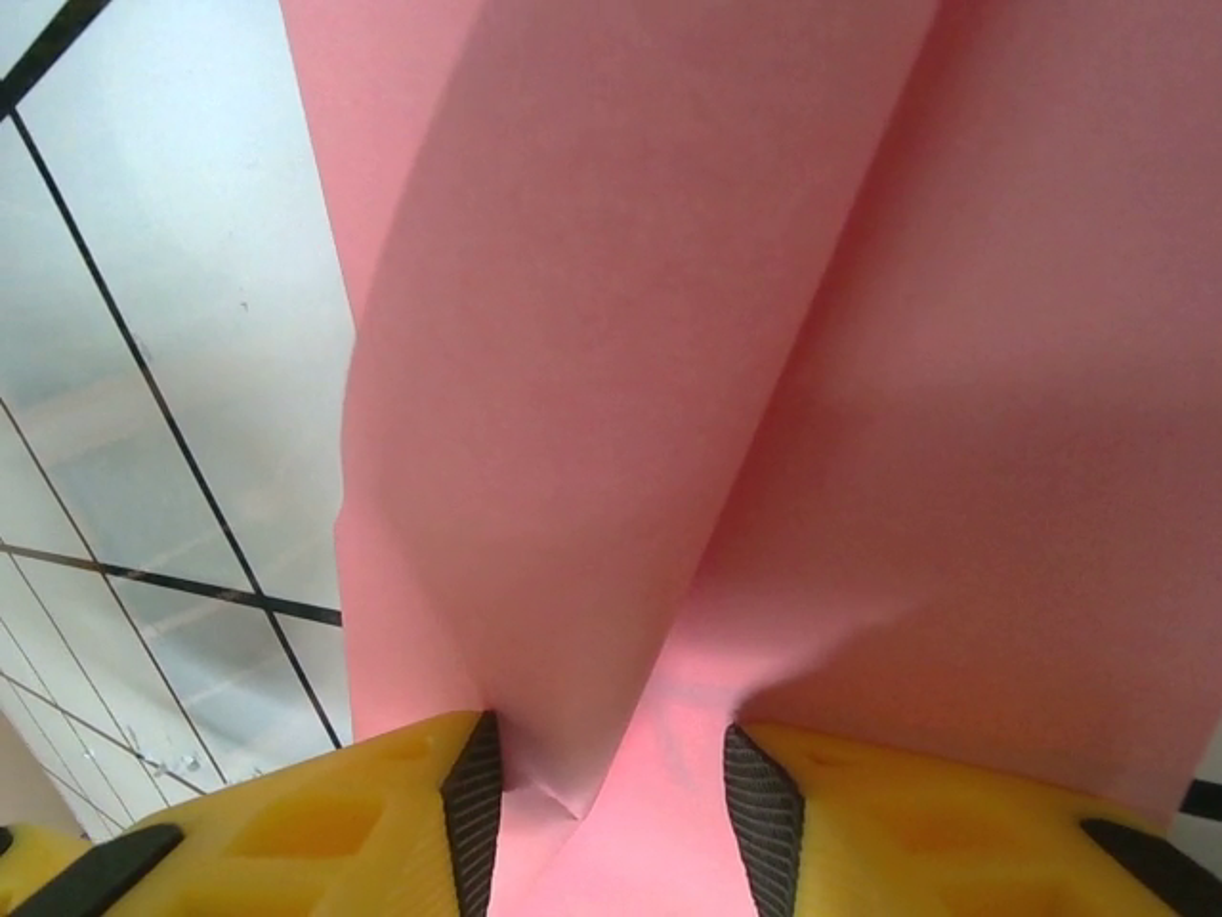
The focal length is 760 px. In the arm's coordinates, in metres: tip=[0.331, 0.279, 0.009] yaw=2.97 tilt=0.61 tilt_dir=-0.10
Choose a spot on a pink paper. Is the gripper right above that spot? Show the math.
Pink paper: at (902, 511)
Where the gripper would land: (632, 738)
Gap right in the picture ≈ 0.026 m
Gap up in the picture ≈ 0.040 m
Picture right, in the arm's axes = (cos(yaw), sin(yaw)) = (cos(2.97), sin(2.97)) = (-0.985, 0.171)
Picture up, in the arm's axes = (-sin(yaw), cos(yaw)) = (-0.171, -0.985)
Move = gap right × picture right + gap up × picture up = 0.026 × (-0.985, 0.171) + 0.040 × (-0.171, -0.985) = (-0.032, -0.035) m
Target = tip + move = (0.331, 0.279) + (-0.032, -0.035) = (0.299, 0.244) m
Distance to move = √((-0.032)² + (-0.035)²) = 0.047 m
Lined up (within 0.02 m)? 0.047 ≥ 0.02, so no
